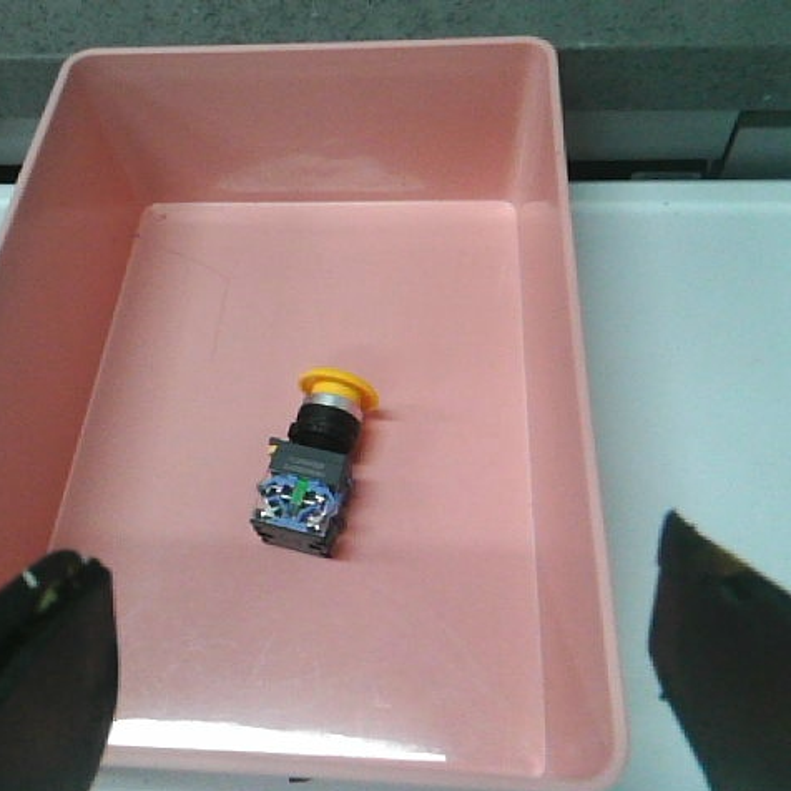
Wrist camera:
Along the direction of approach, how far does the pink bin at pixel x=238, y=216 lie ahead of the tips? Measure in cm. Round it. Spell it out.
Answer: thirty-eight centimetres
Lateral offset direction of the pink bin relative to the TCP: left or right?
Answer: left
